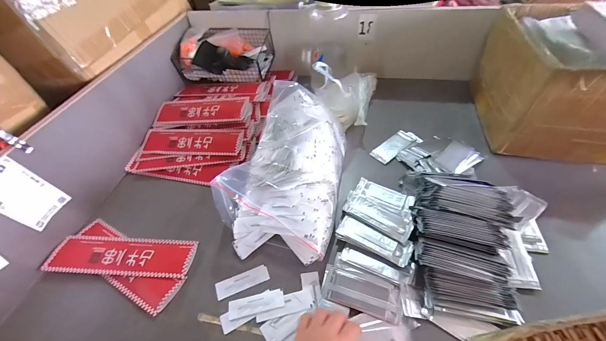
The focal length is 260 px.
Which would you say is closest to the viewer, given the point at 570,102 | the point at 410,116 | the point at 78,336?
the point at 78,336

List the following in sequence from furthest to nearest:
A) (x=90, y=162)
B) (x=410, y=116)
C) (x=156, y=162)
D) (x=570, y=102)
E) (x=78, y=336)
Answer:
1. (x=410, y=116)
2. (x=156, y=162)
3. (x=90, y=162)
4. (x=570, y=102)
5. (x=78, y=336)

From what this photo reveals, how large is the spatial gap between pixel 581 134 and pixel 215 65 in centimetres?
86.2

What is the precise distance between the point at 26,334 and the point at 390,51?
3.418 ft

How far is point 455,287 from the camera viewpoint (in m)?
0.406

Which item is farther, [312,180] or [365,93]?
[365,93]

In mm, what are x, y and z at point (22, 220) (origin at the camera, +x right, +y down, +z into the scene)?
(-494, 88, 466)

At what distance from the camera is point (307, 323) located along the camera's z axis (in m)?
0.371

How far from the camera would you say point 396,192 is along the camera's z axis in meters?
0.559

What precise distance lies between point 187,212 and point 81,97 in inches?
12.45

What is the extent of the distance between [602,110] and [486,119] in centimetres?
20.2

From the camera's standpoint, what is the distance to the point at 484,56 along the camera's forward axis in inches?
26.84

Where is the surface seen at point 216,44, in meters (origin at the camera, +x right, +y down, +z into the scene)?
(-0.252, -0.368, 0.771)

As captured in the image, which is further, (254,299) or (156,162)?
(156,162)

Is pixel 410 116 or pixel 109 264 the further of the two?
pixel 410 116

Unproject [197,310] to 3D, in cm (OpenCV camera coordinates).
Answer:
(-17.8, 23.5, 44.4)

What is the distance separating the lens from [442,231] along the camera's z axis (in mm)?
427

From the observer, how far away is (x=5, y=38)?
1.531ft

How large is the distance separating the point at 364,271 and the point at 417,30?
683mm

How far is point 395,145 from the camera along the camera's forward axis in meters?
0.643

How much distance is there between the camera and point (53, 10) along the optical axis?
478 millimetres

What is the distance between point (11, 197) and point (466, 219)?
0.752 metres

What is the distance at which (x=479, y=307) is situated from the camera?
1.313 ft
